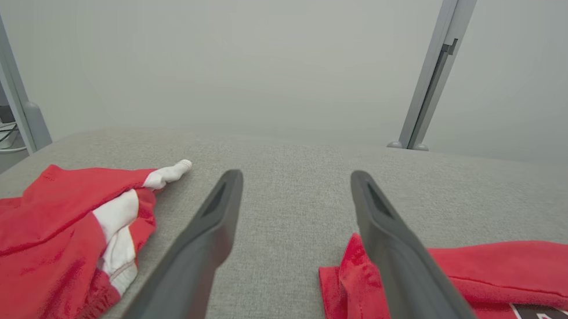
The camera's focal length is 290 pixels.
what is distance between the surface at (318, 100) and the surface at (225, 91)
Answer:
roughly 22cm
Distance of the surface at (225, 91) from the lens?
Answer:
roughly 69cm
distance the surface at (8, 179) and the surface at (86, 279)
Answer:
roughly 24cm
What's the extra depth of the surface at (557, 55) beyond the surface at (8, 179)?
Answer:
roughly 24cm
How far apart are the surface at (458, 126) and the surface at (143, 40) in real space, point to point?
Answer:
roughly 77cm
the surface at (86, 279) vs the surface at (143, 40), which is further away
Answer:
the surface at (143, 40)
